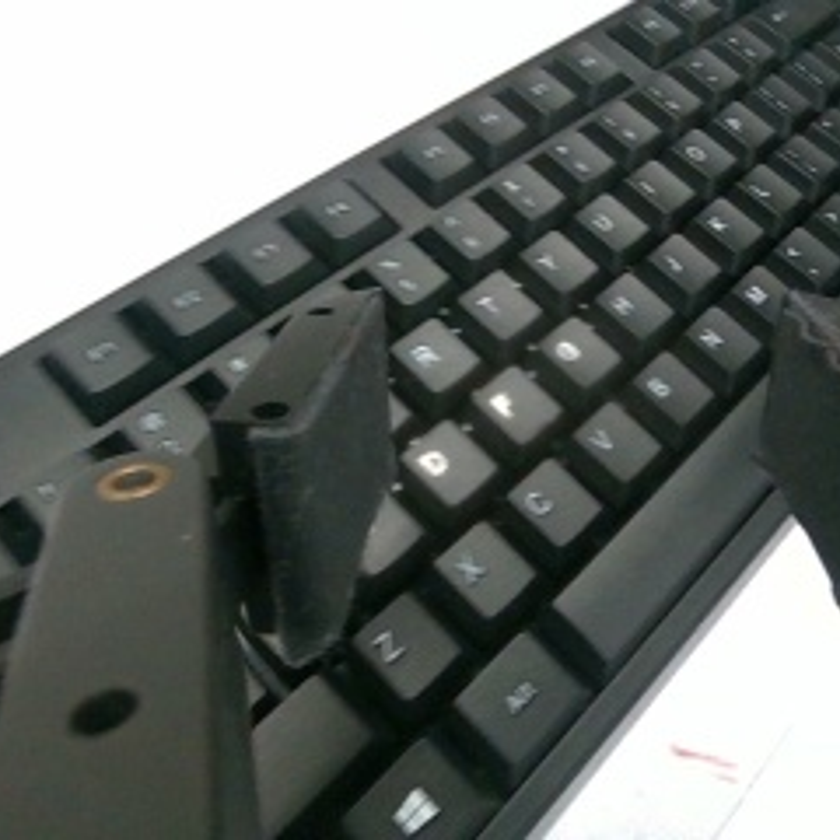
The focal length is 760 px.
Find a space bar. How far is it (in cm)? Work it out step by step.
Pixel: (614, 603)
Edges: (645, 505), (709, 559)
Apparent size = sqrt((709 - 645)^2 + (559 - 505)^2) = 84 px
True size: about 1.6 cm
Distance from the camera = focal length * true size / apparent size = 760 * 1.6 / 84 = 14.5 cm
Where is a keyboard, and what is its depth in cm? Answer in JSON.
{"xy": [733, 152], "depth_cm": 20.2}
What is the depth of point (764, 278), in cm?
17.9
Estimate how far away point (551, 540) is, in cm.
14.0
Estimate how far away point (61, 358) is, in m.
0.140
